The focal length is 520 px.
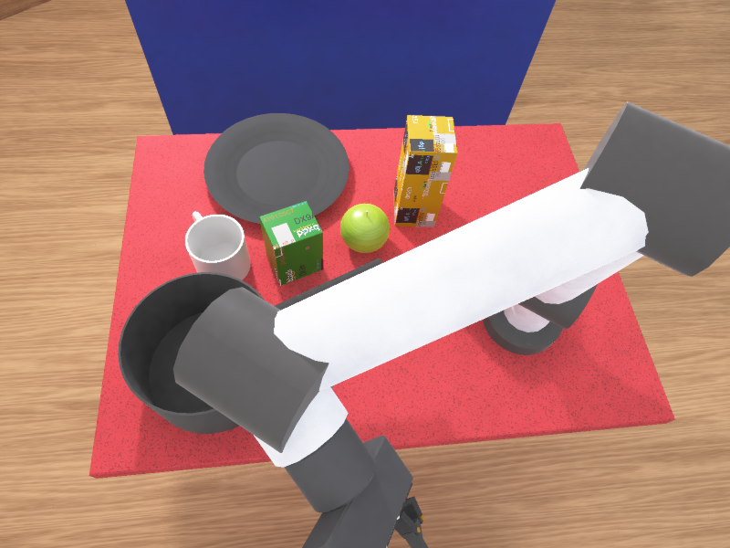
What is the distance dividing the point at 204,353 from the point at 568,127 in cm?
231.2

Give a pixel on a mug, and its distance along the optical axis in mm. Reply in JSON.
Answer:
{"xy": [217, 246], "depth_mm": 879}

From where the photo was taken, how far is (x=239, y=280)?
725mm

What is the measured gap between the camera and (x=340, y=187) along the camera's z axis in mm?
935

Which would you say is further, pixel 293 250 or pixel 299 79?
pixel 299 79

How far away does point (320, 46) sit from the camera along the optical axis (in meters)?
1.130

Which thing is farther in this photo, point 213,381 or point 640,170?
point 213,381

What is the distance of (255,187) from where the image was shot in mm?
943

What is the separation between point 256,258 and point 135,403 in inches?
11.33

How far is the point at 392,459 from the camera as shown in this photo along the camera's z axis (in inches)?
18.77

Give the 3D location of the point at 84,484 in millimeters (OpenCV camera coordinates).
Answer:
(-808, 606, 1499)

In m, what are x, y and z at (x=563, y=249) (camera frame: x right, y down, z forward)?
(0.140, -0.017, 0.367)

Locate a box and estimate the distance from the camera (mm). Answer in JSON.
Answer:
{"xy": [423, 170], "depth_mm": 795}

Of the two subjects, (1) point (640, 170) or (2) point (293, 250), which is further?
(2) point (293, 250)

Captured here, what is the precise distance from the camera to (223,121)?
4.231ft

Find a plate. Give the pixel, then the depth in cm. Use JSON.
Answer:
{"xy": [276, 165], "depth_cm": 97.1}

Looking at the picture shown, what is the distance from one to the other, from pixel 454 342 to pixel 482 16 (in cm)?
72.1

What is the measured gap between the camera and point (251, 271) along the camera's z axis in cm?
86.4

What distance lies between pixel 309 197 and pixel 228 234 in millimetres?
164

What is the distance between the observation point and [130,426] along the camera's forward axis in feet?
2.400
